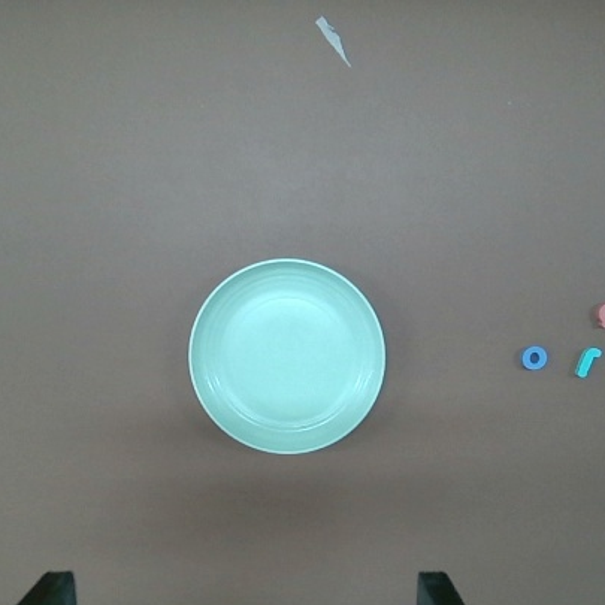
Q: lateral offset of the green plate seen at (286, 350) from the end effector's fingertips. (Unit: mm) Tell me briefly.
About 10 millimeters right.
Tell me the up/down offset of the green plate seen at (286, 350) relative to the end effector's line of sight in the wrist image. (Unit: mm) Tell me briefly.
39 millimeters up.
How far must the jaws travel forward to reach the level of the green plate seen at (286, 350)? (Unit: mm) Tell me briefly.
About 441 millimeters, forward only.
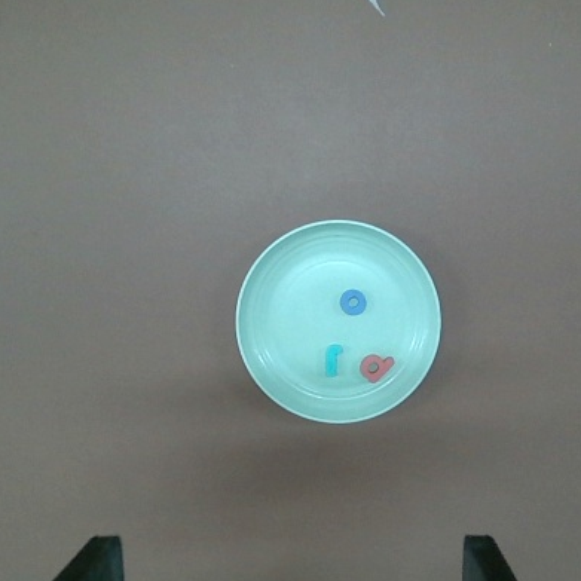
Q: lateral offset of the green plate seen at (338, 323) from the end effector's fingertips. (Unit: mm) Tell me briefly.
About 16 millimeters right.
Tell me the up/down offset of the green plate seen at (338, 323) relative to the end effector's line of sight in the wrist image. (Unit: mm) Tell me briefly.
33 millimeters up.
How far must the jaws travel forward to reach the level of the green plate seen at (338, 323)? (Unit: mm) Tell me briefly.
About 415 millimeters, forward only.
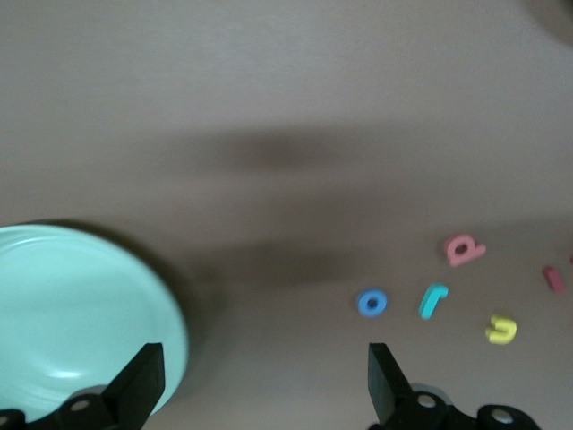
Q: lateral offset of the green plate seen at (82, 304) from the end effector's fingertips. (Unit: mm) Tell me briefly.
About 159 millimeters left.
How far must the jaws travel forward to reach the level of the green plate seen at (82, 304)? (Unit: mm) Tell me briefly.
About 116 millimeters, forward only.
